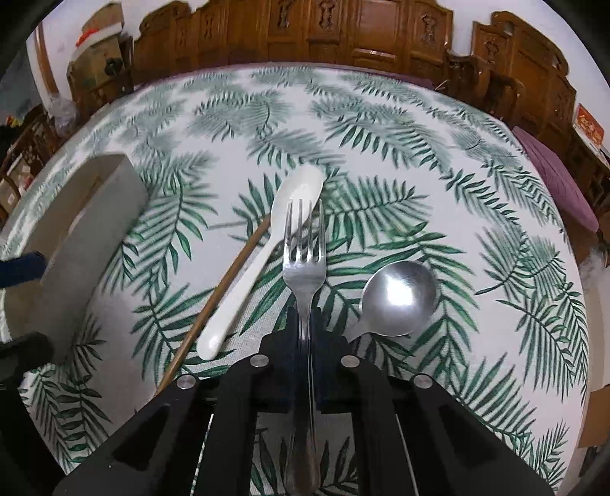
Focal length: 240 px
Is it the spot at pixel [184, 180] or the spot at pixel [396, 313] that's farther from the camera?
The spot at pixel [184, 180]
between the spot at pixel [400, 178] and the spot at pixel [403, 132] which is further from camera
The spot at pixel [403, 132]
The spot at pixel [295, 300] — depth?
14.2 cm
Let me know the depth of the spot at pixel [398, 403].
6.5 cm
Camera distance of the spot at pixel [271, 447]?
9.6 cm
